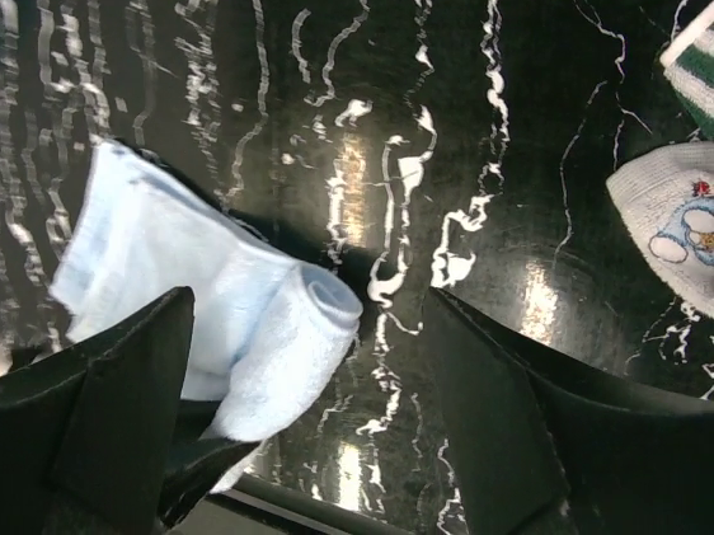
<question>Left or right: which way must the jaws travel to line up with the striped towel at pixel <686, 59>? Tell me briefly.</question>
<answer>Right!</answer>
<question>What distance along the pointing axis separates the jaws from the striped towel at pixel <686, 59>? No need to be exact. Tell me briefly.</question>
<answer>It's 11cm.</answer>
